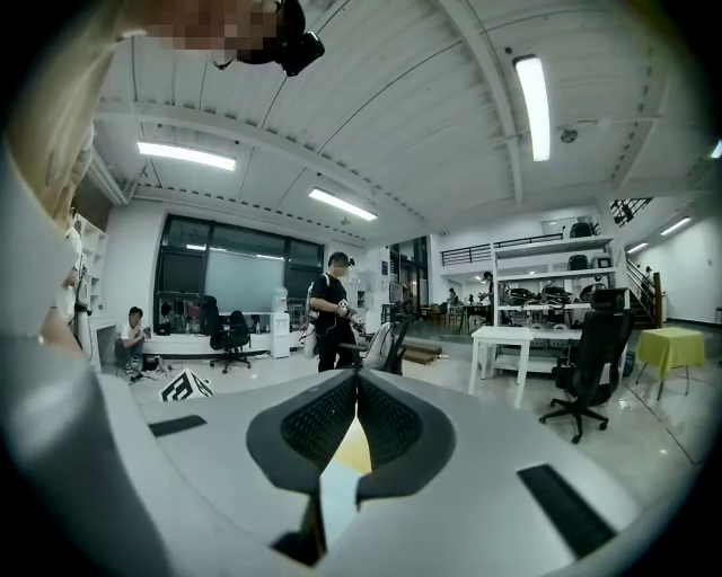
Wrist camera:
### distance camera the spot at pixel [335, 241]
Measure in meters. Return JSON.
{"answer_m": 4.74}

### distance camera the spot at pixel [281, 135]
Measure in meters. Return JSON.
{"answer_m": 1.58}

### distance camera the spot at pixel [243, 175]
Measure in meters. Return JSON.
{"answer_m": 2.19}

### distance camera the spot at pixel [378, 142]
Measure in meters. Return JSON.
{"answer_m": 1.76}

